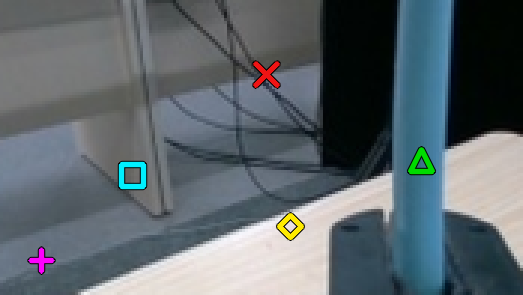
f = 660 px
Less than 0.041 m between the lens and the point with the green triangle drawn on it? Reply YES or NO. NO.
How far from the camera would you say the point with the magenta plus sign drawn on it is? 1.73 m.
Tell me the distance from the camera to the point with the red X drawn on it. 1.94 m.
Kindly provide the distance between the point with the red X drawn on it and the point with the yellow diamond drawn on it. 1.43 m.
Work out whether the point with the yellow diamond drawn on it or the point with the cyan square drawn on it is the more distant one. The point with the cyan square drawn on it.
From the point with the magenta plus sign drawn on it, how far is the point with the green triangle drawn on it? 1.76 m.
